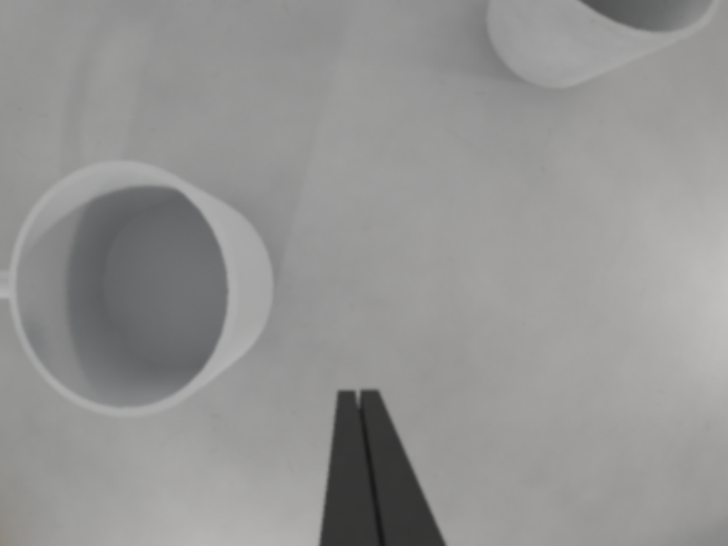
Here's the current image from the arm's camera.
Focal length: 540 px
[request] Where does the mug seen at column 133, row 287 sit, left or right, with respect to the gripper? Answer in a sentence.
[reply] Horizontally, the mug seen at column 133, row 287 is offset from the gripper to the left.
[request] The spot at pixel column 191, row 531: offset from the fingertips, in the hand frame? Answer in a sentence.
[reply] Getting the fingertips onto the spot at pixel column 191, row 531 requires moving 70 millimetres left, 142 millimetres down and 67 millimetres forward.
[request] Lining up with the spot at pixel column 644, row 507 — what's the left/right and up/down move for the gripper? Answer in a sentence.
[reply] In the wrist camera view, aligning the jaws with the spot at pixel column 644, row 507 takes a move of 161 millimetres right and 135 millimetres down.
[request] Given the gripper's current pointing direction, how far ahead of the fingertips is the mug seen at column 133, row 287? Answer in a sentence.
[reply] Moving straight along its axis, the tool tip reaches the level of the mug seen at column 133, row 287 after 118 millimetres.
[request] How far ahead of the fingertips, in the direction they point, is the spot at pixel column 644, row 507? Answer in a sentence.
[reply] Along the gripper's pointing direction, the spot at pixel column 644, row 507 lies ahead of the fingertips by 53 millimetres.
